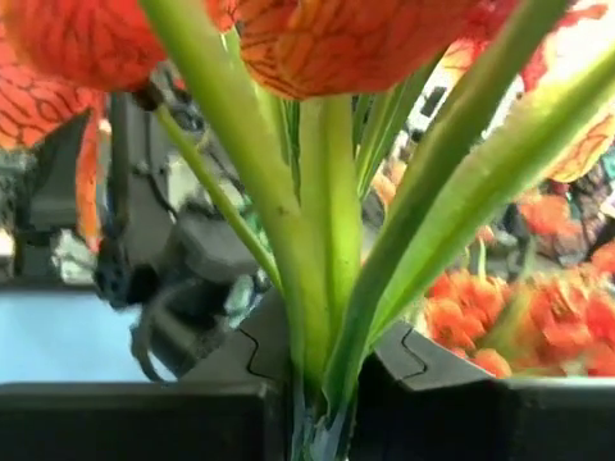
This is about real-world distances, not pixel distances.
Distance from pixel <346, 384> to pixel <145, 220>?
29.9 cm.
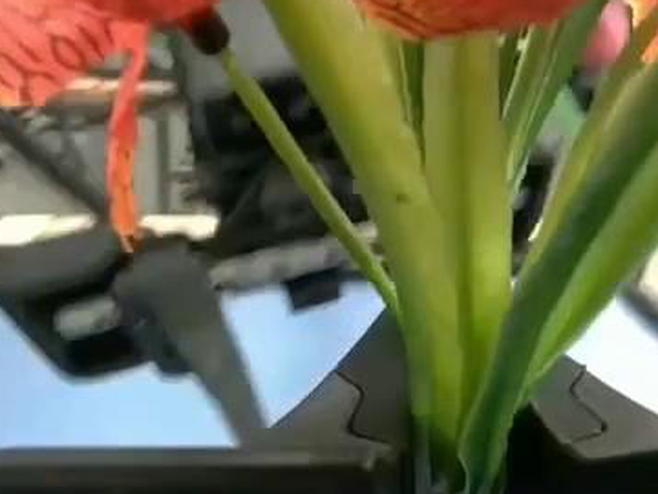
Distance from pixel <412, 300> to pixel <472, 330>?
0.9 cm.
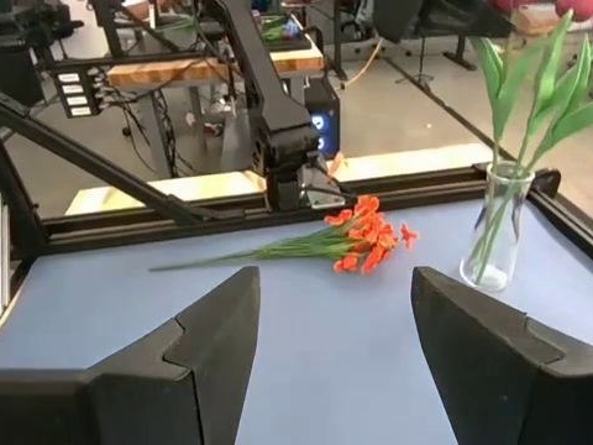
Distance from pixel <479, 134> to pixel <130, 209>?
265.3 cm.
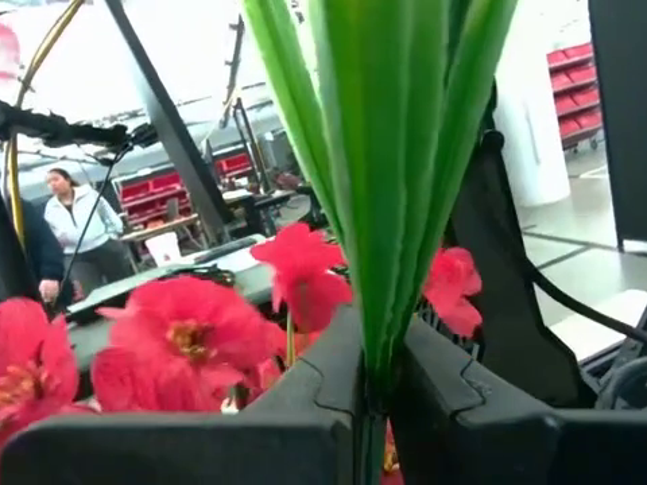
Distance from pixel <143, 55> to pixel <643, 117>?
280.1 cm.
